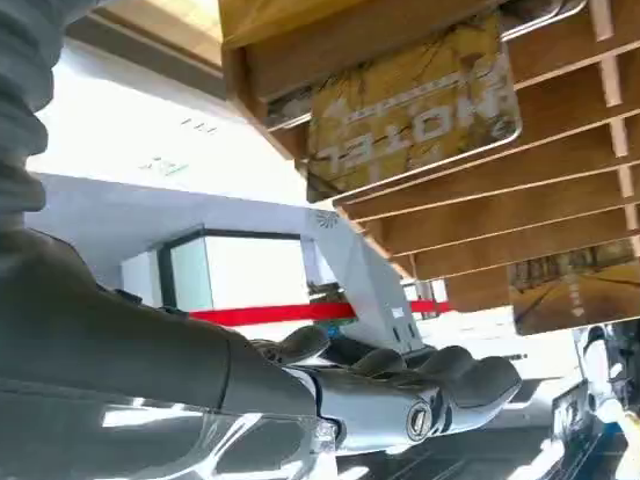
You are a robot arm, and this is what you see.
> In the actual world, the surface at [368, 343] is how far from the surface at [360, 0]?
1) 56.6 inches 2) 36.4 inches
1
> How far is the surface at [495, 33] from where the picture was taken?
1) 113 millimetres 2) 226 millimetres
1
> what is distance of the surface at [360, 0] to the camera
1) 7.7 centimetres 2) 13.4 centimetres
2
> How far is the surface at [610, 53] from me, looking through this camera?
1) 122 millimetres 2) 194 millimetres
1
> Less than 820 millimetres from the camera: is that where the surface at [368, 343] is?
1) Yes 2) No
2
